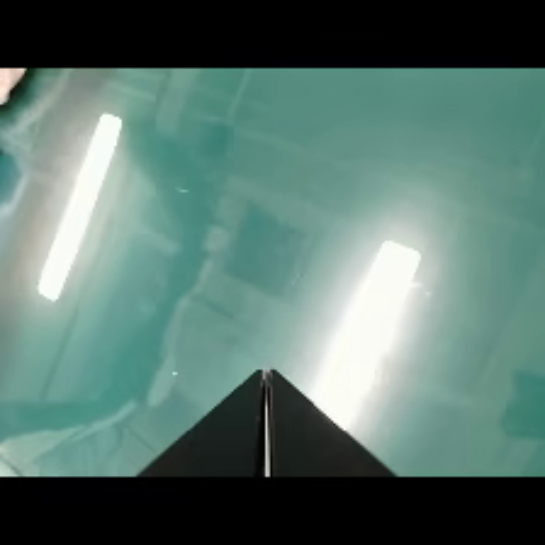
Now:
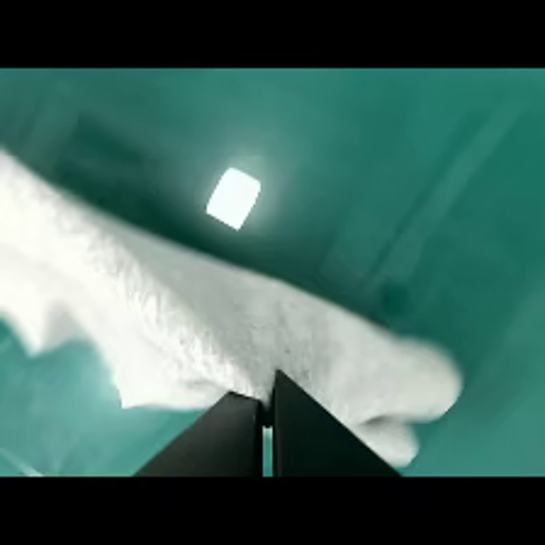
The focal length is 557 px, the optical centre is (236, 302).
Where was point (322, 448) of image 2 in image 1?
on the gripper
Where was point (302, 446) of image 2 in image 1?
on the gripper
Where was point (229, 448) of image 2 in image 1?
on the gripper
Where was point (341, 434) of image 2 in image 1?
on the gripper
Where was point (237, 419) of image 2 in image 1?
on the gripper
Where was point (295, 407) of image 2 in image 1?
on the gripper
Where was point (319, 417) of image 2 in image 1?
on the gripper
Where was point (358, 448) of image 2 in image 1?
on the gripper
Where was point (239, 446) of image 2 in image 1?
on the gripper
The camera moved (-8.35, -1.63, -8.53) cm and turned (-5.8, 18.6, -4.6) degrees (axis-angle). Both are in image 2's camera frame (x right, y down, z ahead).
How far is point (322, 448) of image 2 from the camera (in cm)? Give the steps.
In image 1: it moves with the camera, so can't triangulate
Estimated depth ≈ 11.7 cm
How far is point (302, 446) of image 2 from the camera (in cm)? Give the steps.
In image 1: it moves with the camera, so can't triangulate
Estimated depth ≈ 11.9 cm
